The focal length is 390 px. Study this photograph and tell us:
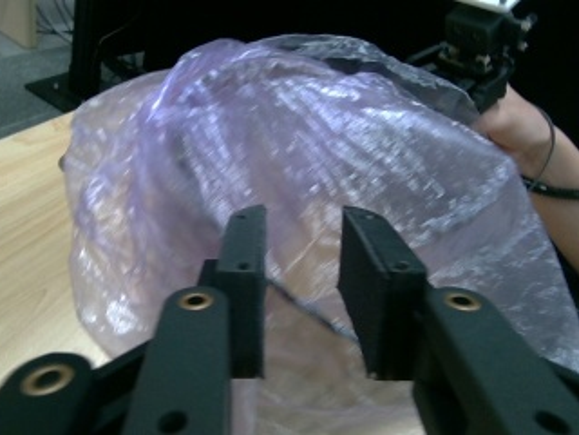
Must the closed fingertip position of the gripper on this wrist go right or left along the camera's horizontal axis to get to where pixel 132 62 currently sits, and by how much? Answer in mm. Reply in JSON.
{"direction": "left", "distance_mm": 659}

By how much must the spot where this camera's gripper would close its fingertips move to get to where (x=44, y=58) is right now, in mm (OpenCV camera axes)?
(-1088, -708, 1558)

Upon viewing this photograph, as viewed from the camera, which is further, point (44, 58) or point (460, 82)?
point (44, 58)

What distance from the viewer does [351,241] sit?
0.08m

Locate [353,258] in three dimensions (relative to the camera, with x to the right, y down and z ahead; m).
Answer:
(0.013, 0.008, 0.079)

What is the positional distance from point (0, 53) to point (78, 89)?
0.41 meters

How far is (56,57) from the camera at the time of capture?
5.638 feet

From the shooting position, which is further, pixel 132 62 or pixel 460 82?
pixel 132 62

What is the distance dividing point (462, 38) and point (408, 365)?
36.1cm

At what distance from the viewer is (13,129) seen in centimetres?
131.9

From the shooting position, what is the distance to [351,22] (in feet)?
3.66

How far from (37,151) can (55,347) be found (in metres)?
0.25

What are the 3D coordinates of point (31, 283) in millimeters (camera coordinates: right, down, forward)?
(-232, 60, 340)

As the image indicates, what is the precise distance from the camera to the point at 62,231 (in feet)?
1.28

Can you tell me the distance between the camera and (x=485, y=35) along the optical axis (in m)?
0.33

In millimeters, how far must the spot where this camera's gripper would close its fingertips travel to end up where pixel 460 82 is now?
296

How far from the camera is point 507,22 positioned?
0.33 meters

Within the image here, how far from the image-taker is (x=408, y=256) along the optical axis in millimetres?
67

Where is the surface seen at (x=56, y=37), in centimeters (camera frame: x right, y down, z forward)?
(-110.9, -85.9, 180.4)

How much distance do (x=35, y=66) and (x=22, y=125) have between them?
1.407ft

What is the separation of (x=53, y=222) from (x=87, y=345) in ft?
0.47

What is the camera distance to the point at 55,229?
0.39 m
